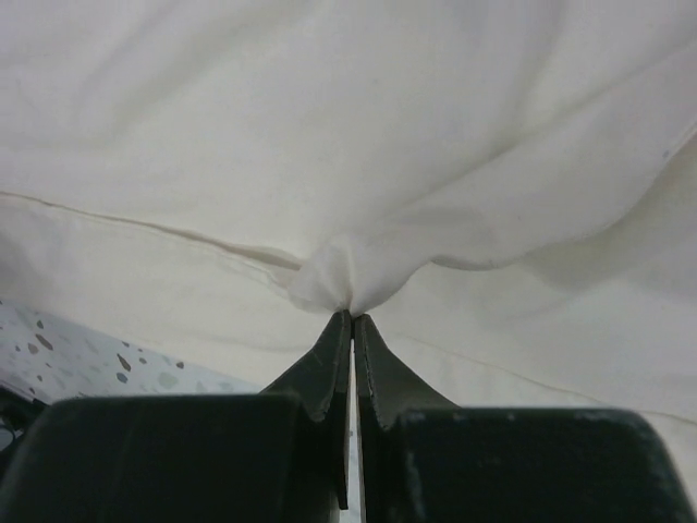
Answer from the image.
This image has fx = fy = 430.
If I'm looking through this camera, how far away is pixel (509, 27)? -> It's 5.3 inches away.
How much deeper does pixel (29, 112) sit in the image than pixel (526, 467)? -> Estimated 8.4 inches.
Camera distance of pixel (231, 177)? -> Its depth is about 8.3 inches.
Pixel (443, 210) is how far from the camera? -> I'd estimate 6.8 inches.
